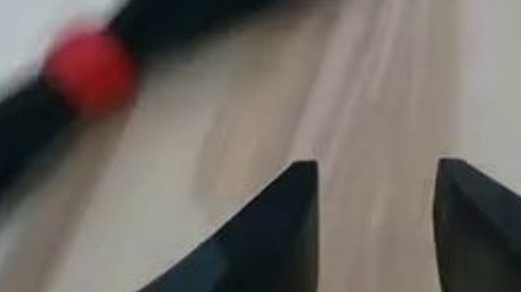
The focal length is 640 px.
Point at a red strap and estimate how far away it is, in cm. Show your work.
Pixel: (90, 68)
Edges: (58, 38), (127, 102)
Span in pixels = sqrt((127 - 58)^2 + (102 - 38)^2) = 94 px
True span ≈ 2.4 cm
Depth = focal length * true span / span in pixels = 640 * 2.4 / 94 = 16.3 cm
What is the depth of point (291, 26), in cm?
17.9
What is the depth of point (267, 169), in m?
0.157
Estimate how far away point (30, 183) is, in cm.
16.8
